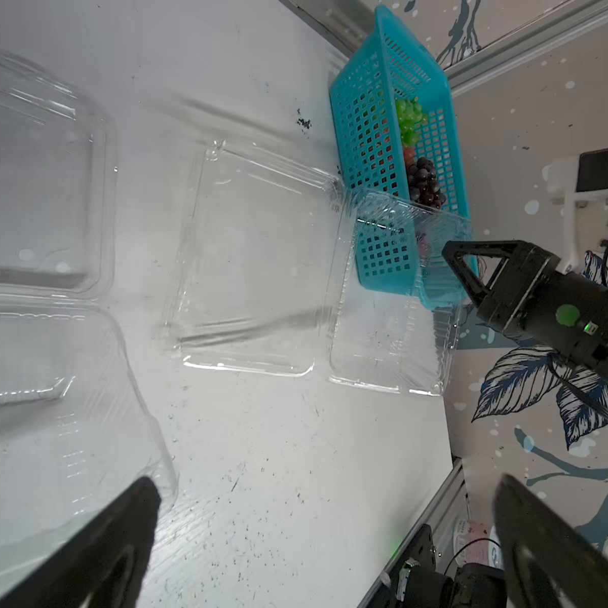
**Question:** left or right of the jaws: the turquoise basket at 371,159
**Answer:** Right, judging by the image.

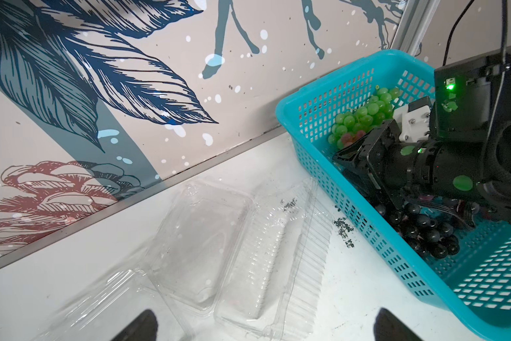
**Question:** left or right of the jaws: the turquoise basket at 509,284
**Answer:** Right, judging by the image.

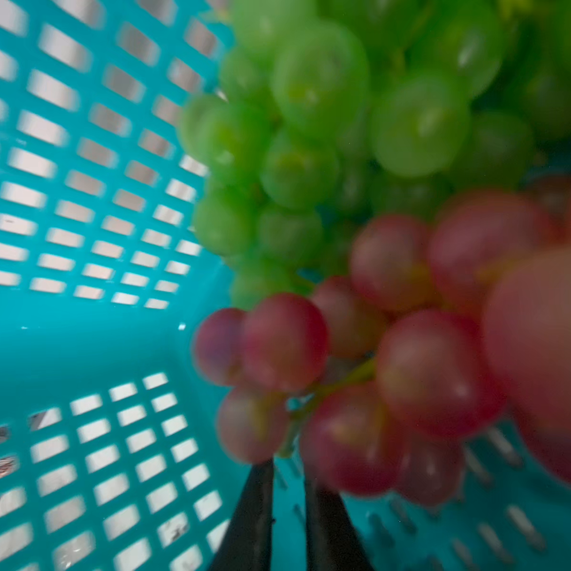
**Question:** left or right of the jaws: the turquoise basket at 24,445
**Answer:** Left, judging by the image.

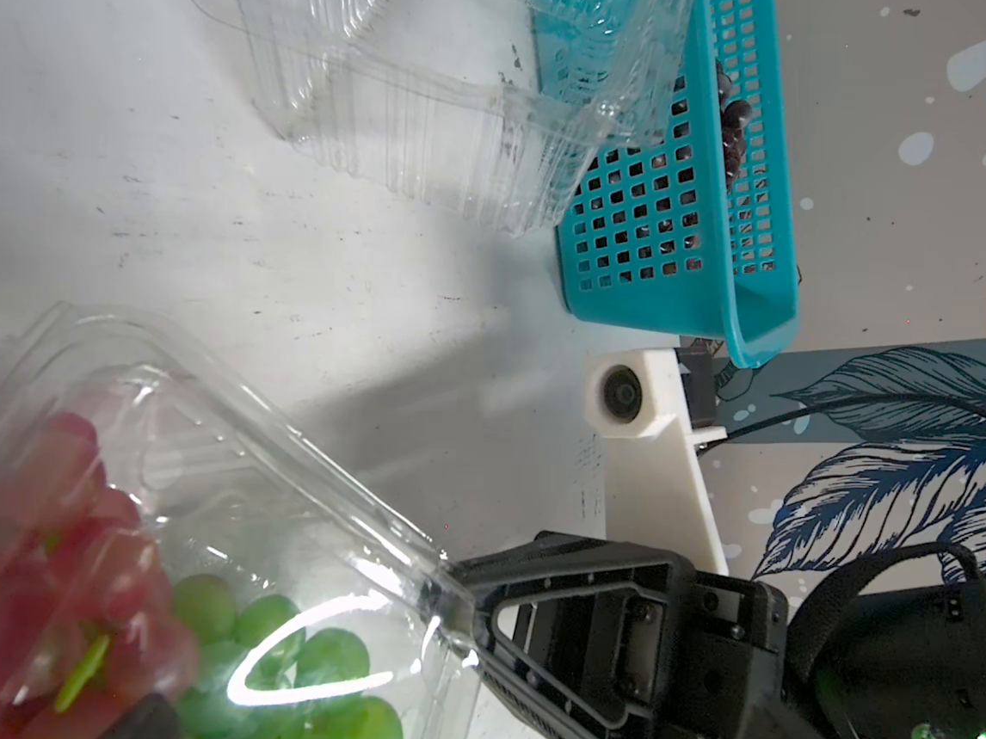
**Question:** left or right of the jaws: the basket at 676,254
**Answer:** Right, judging by the image.

